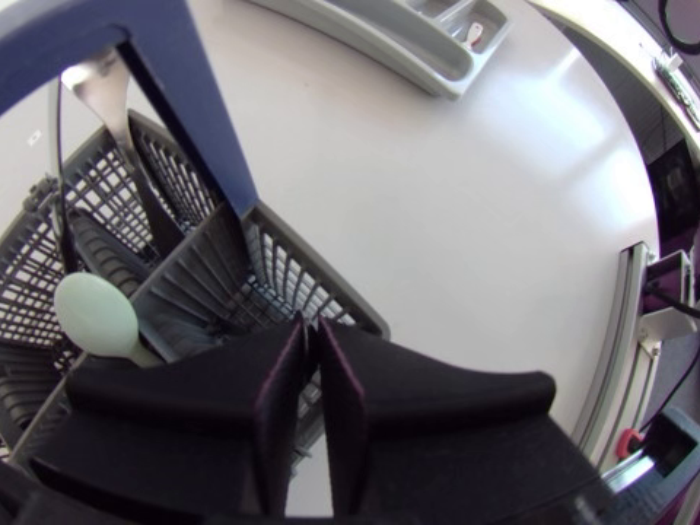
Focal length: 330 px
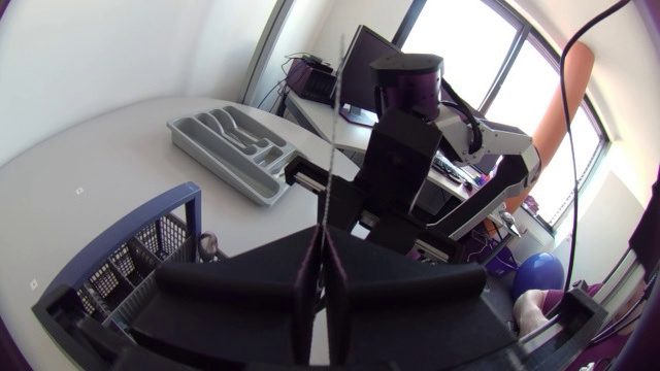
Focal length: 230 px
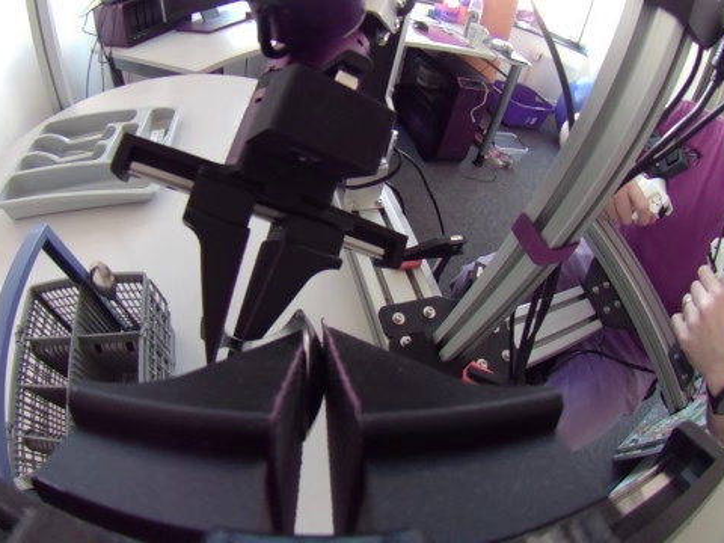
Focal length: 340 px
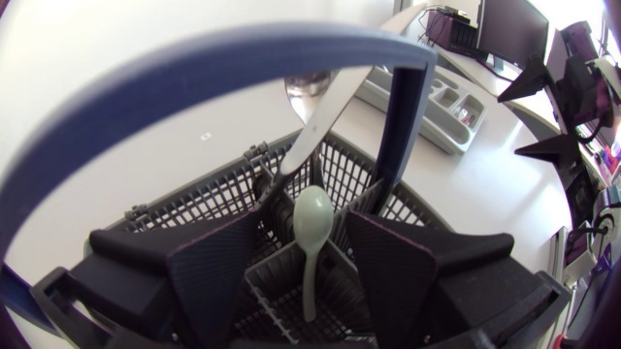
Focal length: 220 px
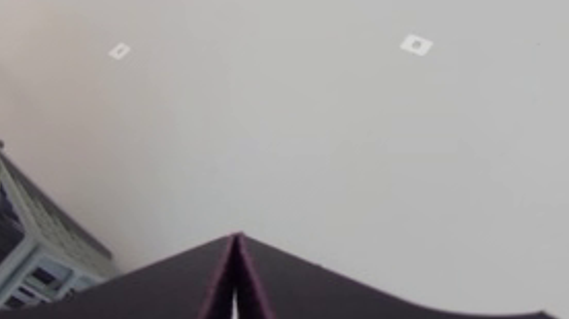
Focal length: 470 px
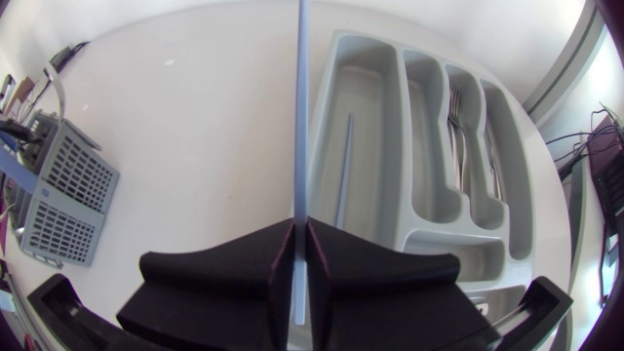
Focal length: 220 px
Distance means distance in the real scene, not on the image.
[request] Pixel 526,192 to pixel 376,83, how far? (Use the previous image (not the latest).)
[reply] 11 cm
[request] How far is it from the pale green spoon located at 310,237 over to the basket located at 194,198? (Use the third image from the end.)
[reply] Looks like 9 cm.
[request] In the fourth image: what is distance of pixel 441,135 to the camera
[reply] Roughly 31 cm.
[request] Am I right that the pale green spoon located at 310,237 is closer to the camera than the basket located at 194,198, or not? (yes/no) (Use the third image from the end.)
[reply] yes
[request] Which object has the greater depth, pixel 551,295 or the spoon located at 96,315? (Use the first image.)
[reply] Pixel 551,295 is deeper.
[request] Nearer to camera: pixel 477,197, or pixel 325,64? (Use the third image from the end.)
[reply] Should be pixel 325,64.
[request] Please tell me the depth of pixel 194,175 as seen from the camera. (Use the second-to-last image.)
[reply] I'd estimate 27 cm.
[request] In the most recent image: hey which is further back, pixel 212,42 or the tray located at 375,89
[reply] Pixel 212,42 lies farther out.
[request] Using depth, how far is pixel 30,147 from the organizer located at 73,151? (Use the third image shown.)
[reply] I get 11 cm.
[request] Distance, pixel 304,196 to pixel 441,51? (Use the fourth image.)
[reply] Approximately 122 cm.
